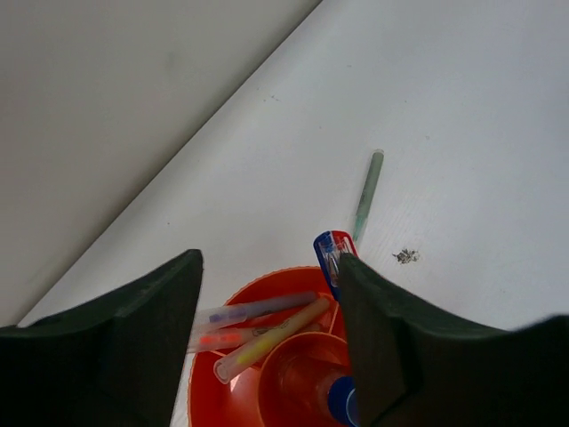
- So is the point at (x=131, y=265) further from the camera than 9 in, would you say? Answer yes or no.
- yes
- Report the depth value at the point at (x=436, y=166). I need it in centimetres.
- 36.2 cm.
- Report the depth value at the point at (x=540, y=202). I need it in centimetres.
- 34.2 cm, roughly.
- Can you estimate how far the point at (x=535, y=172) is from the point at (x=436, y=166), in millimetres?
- Roughly 100 mm.
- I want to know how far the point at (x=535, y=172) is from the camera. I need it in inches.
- Approximately 14.0 in.
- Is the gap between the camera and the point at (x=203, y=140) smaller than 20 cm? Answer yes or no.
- no
